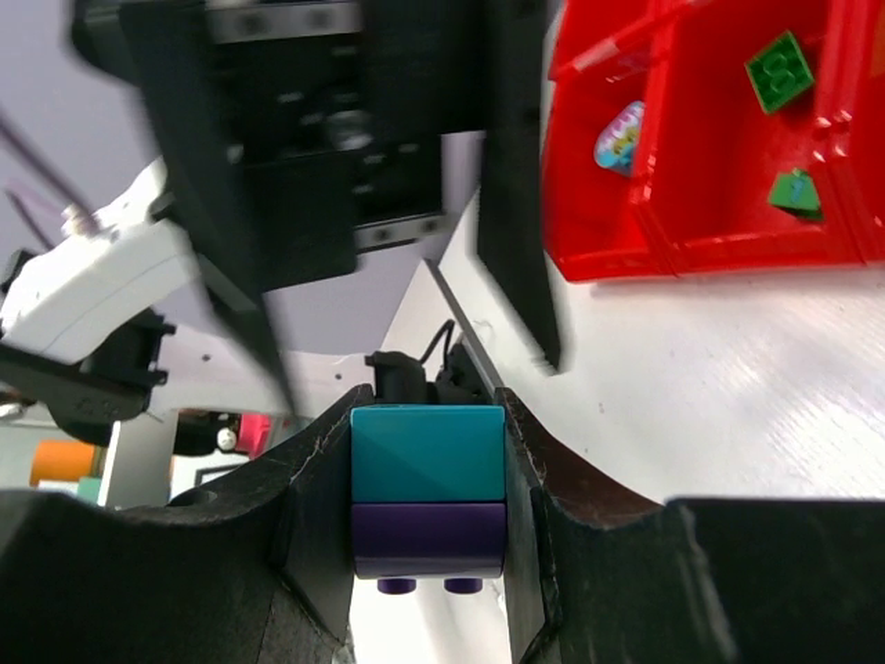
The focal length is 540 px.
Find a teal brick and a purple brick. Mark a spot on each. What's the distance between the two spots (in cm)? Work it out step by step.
Teal brick: at (412, 453), depth ~ 11.4 cm
Purple brick: at (429, 540), depth ~ 11.1 cm
Offset in the image plane ~ 1.8 cm
Depth offset = 11.4 - 11.1 = 0.3 cm
Distance = sqrt(offset in the image plane**2 + depth offset**2) = sqrt(1.8**2 + 0.3**2) = 1.8 cm
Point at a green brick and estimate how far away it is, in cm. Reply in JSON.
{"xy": [779, 72], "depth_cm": 35.2}
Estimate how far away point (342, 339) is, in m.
0.891
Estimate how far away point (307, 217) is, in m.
0.193
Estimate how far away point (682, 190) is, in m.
0.373
